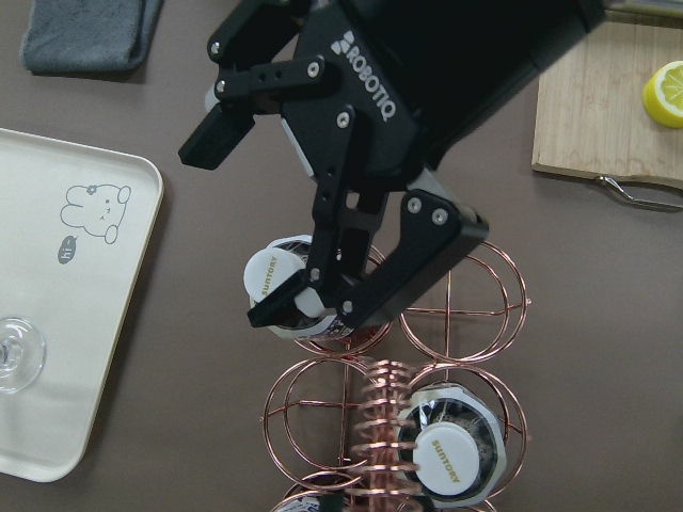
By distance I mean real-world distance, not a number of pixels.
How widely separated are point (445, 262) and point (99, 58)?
0.474 metres

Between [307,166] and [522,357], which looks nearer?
[307,166]

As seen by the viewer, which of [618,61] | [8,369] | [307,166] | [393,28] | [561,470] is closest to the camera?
[393,28]

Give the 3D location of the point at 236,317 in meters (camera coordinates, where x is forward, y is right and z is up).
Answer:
(0.462, -0.098, -0.054)

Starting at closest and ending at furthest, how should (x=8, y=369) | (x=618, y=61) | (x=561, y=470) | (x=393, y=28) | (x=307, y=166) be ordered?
1. (x=393, y=28)
2. (x=307, y=166)
3. (x=561, y=470)
4. (x=8, y=369)
5. (x=618, y=61)

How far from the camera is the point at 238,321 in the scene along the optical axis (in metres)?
0.461

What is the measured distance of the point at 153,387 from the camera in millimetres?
452

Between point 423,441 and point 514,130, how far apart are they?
318 mm

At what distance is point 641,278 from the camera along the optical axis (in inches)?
17.97

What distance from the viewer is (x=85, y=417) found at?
447mm

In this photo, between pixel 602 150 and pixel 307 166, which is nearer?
pixel 307 166

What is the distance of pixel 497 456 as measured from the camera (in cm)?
32.8

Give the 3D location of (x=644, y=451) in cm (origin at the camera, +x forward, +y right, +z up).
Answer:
(42.7, 26.1, -16.7)

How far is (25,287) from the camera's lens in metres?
0.473

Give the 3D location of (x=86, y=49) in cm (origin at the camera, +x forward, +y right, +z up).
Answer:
(50.9, -26.2, 21.6)

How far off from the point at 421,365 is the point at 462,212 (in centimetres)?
29.6

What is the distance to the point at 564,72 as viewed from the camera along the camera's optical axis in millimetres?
491

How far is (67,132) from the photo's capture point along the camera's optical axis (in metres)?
0.505

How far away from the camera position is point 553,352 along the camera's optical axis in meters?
0.446

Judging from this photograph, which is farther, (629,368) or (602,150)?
(602,150)

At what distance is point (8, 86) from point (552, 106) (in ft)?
1.825

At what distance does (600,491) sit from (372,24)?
0.428 m

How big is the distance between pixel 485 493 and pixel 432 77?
274 mm
